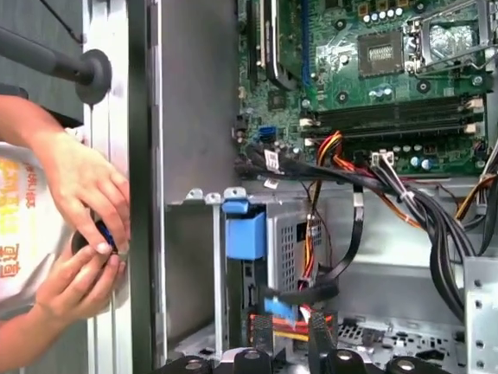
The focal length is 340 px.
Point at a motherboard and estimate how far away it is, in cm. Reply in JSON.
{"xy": [375, 59], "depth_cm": 32.9}
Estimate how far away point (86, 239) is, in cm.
42.1
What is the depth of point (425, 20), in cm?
30.6
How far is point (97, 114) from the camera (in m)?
0.521
